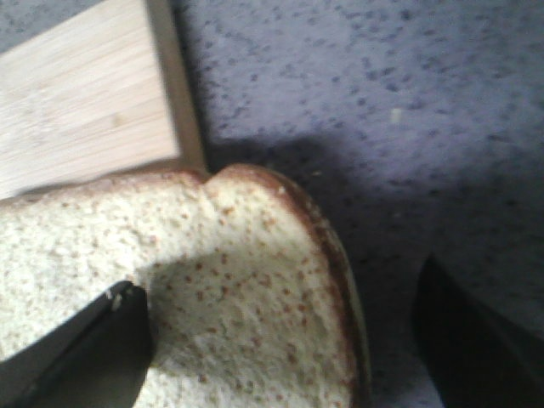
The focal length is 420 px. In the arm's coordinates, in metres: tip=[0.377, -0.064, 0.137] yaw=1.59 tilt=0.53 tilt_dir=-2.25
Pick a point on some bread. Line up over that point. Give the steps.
Bread: at (240, 265)
Spot straight below the gripper: (279, 309)
Offset right in the image: about -0.008 m
Offset up in the image: about 0.013 m
Image right, in the arm's axes = (cos(yaw), sin(yaw)) = (cos(1.59), sin(1.59)) = (-0.019, 1.000)
Image up, in the arm's axes = (-sin(yaw), cos(yaw)) = (-1.000, -0.019)
Move = offset right * image right + offset up * image up = -0.008 * (-0.019, 1.000) + 0.013 * (-1.000, -0.019) = (-0.013, -0.008) m
Goal = tip + move = (0.377, -0.064) + (-0.013, -0.008) = (0.364, -0.072) m
Length of the move = sqrt((-0.013)^2 + (-0.008)^2) = 0.015 m
Lined up to begin with (within 0.02 m)? 0.015 < 0.02, so yes
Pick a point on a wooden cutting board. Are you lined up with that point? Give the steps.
Wooden cutting board: at (97, 104)
Spot straight below the gripper: (279, 309)
Offset right in the image: about -0.079 m
Offset up in the image: about 0.067 m
Image right, in the arm's axes = (cos(yaw), sin(yaw)) = (cos(1.59), sin(1.59)) = (-0.019, 1.000)
Image up, in the arm's axes = (-sin(yaw), cos(yaw)) = (-1.000, -0.019)
Move = offset right * image right + offset up * image up = -0.079 * (-0.019, 1.000) + 0.067 * (-1.000, -0.019) = (-0.065, -0.080) m
Goal = tip + move = (0.377, -0.064) + (-0.065, -0.080) = (0.312, -0.144) m
Length of the move = sqrt((-0.065)^2 + (-0.080)^2) = 0.103 m
Lined up (within 0.02 m)? 0.103 >= 0.02, so no
